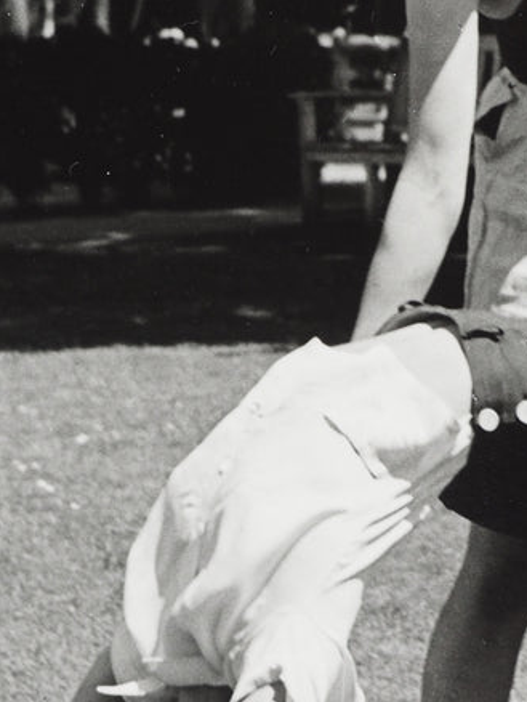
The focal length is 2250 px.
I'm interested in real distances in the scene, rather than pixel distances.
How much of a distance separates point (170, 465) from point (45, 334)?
138 inches

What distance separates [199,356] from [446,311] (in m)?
6.78

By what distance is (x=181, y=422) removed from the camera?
8431mm

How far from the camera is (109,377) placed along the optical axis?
9.53 meters

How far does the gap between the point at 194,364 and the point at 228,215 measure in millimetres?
7303

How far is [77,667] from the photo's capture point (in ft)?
17.8

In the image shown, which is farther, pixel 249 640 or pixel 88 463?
pixel 88 463

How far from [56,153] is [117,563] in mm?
11535

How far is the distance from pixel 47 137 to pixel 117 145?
1.99 feet

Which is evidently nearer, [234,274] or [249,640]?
[249,640]

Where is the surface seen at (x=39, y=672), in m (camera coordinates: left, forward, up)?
(0.53, 5.37, -0.76)

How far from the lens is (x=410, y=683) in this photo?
5281mm

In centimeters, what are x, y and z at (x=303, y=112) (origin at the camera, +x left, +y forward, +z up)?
(-28, 1568, 166)

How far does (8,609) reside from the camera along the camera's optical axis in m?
5.92

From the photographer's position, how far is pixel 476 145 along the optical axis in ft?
12.8

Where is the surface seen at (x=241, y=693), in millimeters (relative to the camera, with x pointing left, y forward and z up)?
(30, 3059, -463)

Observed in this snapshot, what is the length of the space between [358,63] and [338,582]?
25169mm

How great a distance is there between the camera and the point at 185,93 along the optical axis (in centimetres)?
1773

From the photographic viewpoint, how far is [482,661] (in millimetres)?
3720

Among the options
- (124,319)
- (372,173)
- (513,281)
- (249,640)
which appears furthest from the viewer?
(372,173)

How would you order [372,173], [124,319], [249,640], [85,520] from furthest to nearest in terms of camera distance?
[372,173]
[124,319]
[85,520]
[249,640]

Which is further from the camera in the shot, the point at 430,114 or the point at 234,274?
the point at 234,274

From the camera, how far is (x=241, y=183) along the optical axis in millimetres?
17987
